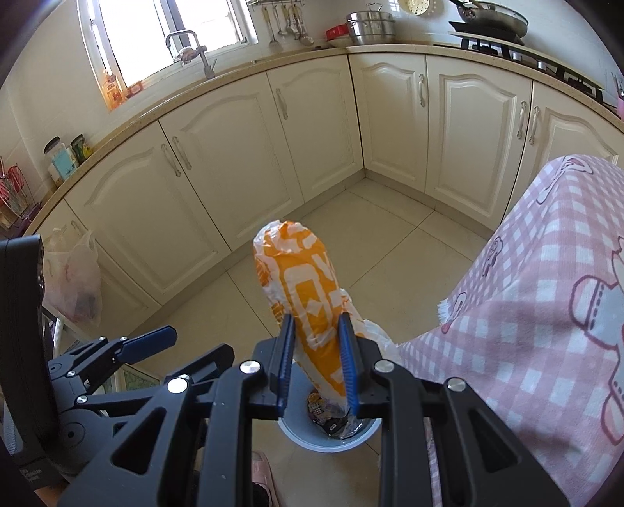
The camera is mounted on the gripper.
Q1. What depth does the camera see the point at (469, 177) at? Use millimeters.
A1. 799 mm

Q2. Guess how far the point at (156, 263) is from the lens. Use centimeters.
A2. 83.7 cm

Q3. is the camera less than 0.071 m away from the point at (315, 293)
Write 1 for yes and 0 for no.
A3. 0

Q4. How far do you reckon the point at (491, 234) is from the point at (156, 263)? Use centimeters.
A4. 145.3 cm

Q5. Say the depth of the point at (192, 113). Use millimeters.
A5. 622 mm

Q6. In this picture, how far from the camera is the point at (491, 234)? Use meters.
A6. 0.858 m

